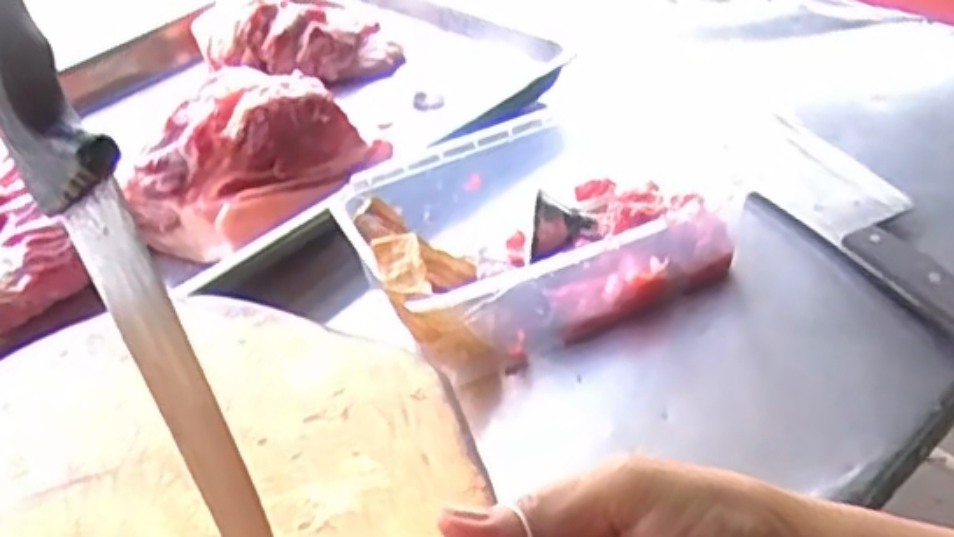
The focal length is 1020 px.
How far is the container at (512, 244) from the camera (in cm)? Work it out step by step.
Opposite edges: (386, 296), (727, 160)
Actual size ≈ 24.5 cm
Size in pixels = √((727 − 386)² + (296 − 160)²) = 367 px
Distance = focal length × actual size ÷ size in pixels = 1020 × 24.5 ÷ 367 = 68.1 cm
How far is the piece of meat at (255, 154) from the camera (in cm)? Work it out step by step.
Opposite edges: (136, 222), (333, 96)
Actual size ≈ 17.5 cm
Size in pixels = √((333 − 136)² + (222 − 96)²) = 234 px
Distance = focal length × actual size ÷ size in pixels = 1020 × 17.5 ÷ 234 = 76.3 cm
